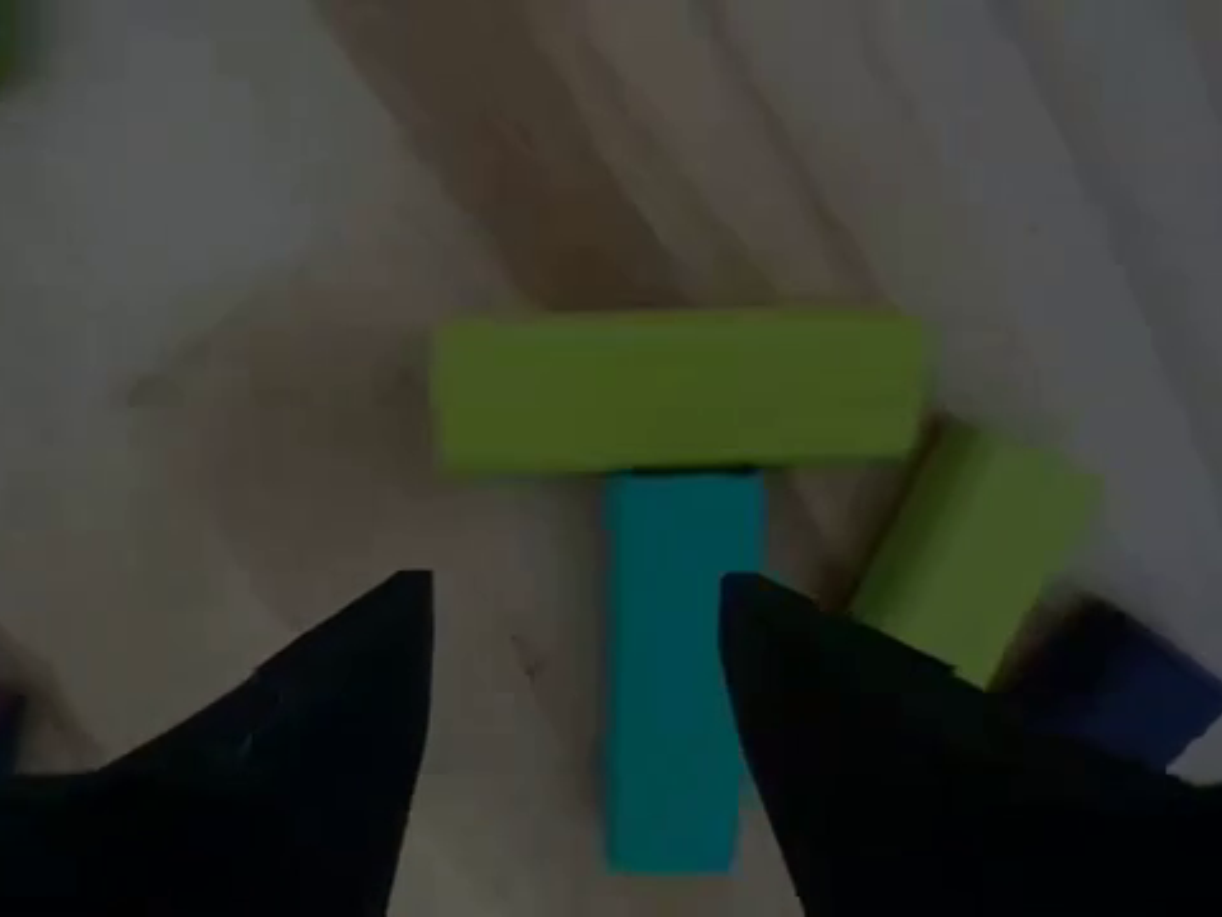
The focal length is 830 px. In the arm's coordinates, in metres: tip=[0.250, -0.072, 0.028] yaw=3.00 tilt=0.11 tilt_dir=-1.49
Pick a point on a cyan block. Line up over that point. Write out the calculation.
Cyan block: pixel (678, 666)
Going straight down, the gripper lands at: (564, 515)
Error right in the image ~ 0.019 m
Error up in the image ~ -0.022 m
Image right, in the arm's axes = (cos(yaw), sin(yaw)) = (cos(3.00), sin(3.00)) = (-0.990, 0.141)
Image up, in the arm's axes = (-sin(yaw), cos(yaw)) = (-0.141, -0.990)
Move = error right * image right + error up * image up = 0.019 * (-0.990, 0.141) + (-0.022) * (-0.141, -0.990) = (-0.016, 0.024) m
Target = tip + move = (0.250, -0.072) + (-0.016, 0.024) = (0.234, -0.048) m
Length of the move = sqrt((-0.016)**2 + 0.024**2) = 0.029 m
Lined up before the move (within 0.02 m)? 0.029 >= 0.02, so no
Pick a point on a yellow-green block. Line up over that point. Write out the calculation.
Yellow-green block: pixel (678, 390)
Going straight down, the gripper lands at: (564, 515)
Error right in the image ~ 0.016 m
Error up in the image ~ 0.024 m
Image right, in the arm's axes = (cos(yaw), sin(yaw)) = (cos(3.00), sin(3.00)) = (-0.990, 0.141)
Image up, in the arm's axes = (-sin(yaw), cos(yaw)) = (-0.141, -0.990)
Move = error right * image right + error up * image up = 0.016 * (-0.990, 0.141) + 0.024 * (-0.141, -0.990) = (-0.019, -0.022) m
Target = tip + move = (0.250, -0.072) + (-0.019, -0.022) = (0.231, -0.094) m
Length of the move = sqrt((-0.019)**2 + (-0.022)**2) = 0.029 m
Lined up before the move (within 0.02 m)? 0.029 >= 0.02, so no
